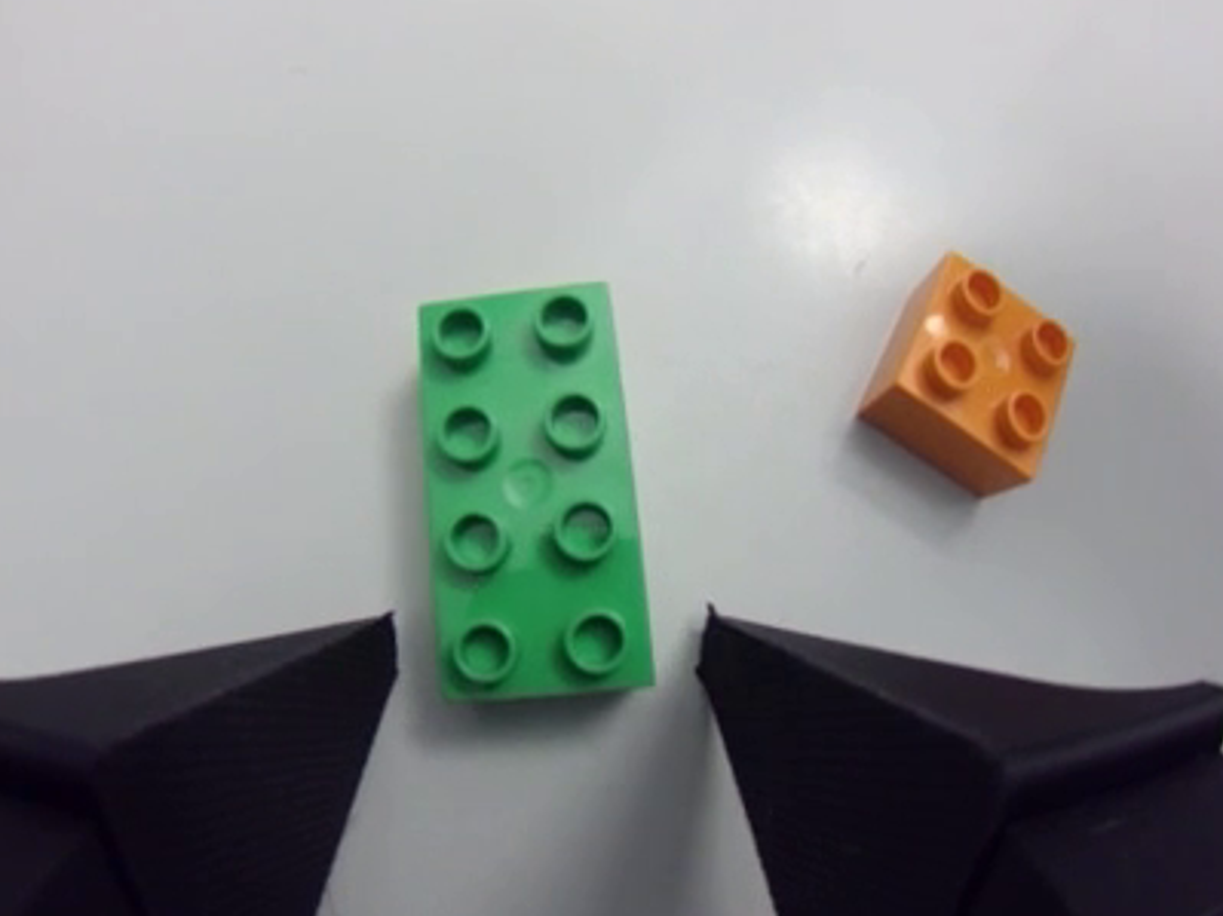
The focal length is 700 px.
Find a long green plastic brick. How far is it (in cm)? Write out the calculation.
Pixel: (525, 430)
Edges: (509, 295), (549, 694)
Size in pixels = √((549 - 509)² + (694 - 295)²) = 401 px
True size ≈ 6.2 cm
Distance = focal length × true size / size in pixels = 700 × 6.2 / 401 = 10.8 cm
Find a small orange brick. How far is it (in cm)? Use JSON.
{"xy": [960, 399], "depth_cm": 10.1}
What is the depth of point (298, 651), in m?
0.09
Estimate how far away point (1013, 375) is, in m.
0.10
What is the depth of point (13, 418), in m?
0.14
